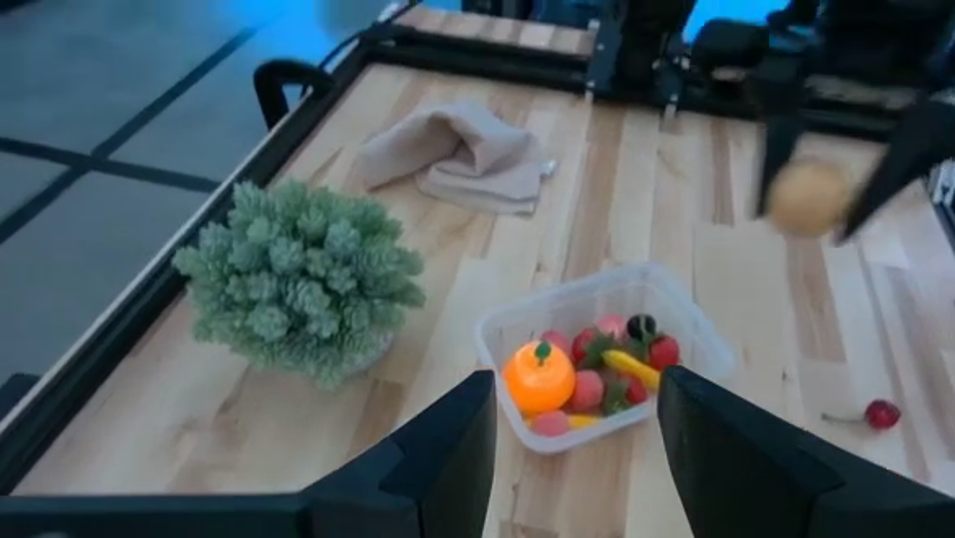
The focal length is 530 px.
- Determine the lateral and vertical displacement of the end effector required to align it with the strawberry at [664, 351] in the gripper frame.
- 3.8 inches right / 5.0 inches down.
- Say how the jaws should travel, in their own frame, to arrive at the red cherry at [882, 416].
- 10.4 inches right / 6.6 inches down / 10.0 inches forward.
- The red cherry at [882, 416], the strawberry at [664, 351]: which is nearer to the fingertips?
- The strawberry.
